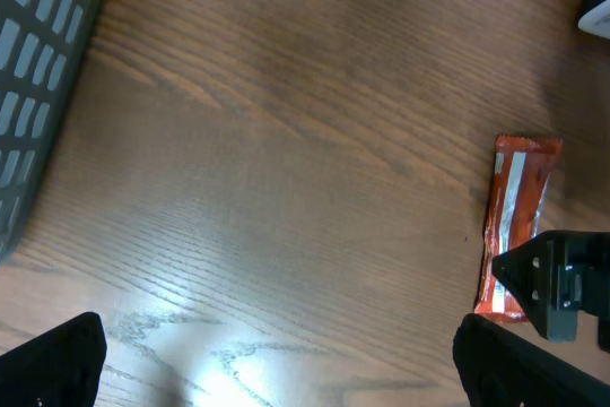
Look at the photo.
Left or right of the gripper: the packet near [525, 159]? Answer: right
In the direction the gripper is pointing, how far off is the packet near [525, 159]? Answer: 25.6 centimetres
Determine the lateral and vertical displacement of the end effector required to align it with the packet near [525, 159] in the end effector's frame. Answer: right 23.3 centimetres, down 4.1 centimetres
